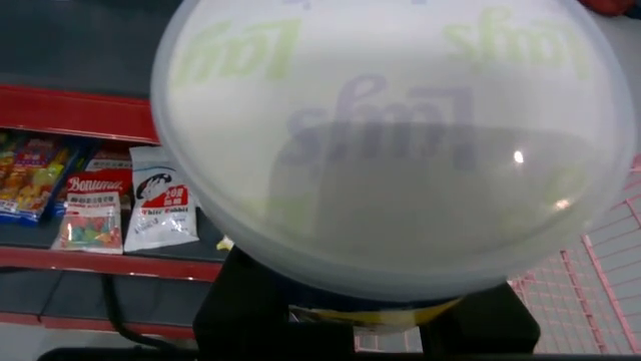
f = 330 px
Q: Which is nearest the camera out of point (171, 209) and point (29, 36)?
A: point (29, 36)
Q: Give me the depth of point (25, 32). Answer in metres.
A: 0.335
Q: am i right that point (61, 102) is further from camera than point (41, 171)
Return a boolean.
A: false
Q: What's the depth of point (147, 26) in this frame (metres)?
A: 0.362
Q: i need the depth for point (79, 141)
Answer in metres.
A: 0.735
